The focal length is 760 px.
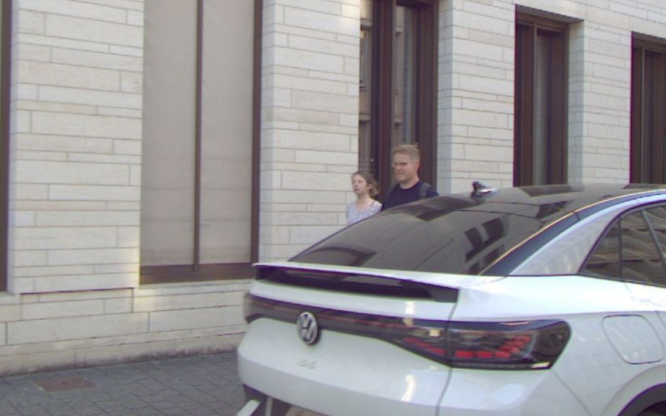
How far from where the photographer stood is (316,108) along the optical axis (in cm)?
749

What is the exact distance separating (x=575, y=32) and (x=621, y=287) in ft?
25.4

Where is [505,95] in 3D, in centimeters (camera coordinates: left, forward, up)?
(-201, 927, 128)

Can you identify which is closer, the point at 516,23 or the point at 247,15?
the point at 247,15

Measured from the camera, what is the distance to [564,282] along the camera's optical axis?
296 centimetres

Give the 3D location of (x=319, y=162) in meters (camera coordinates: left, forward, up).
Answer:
(0.15, 7.51, 0.43)

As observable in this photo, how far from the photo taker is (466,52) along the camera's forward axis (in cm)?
884

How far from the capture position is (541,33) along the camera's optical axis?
411 inches

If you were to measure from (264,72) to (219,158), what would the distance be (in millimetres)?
902

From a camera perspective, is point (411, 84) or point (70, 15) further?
point (411, 84)

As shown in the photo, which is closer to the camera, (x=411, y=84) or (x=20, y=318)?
(x=20, y=318)

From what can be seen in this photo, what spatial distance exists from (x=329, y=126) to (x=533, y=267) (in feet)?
16.0

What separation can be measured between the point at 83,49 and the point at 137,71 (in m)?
0.62

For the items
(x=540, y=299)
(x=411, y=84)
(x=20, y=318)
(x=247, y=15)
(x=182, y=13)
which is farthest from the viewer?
(x=411, y=84)

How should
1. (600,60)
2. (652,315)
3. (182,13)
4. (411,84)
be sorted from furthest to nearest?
(600,60) → (411,84) → (182,13) → (652,315)

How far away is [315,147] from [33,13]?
2.94m

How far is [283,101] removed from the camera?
7226mm

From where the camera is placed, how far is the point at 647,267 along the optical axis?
3.25m

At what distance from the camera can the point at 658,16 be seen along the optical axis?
1139cm

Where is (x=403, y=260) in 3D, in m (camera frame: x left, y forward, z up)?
(-0.29, 3.23, -0.21)

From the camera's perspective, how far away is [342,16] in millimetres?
7649

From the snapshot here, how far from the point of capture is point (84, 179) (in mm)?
5981

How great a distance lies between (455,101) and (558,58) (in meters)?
2.30
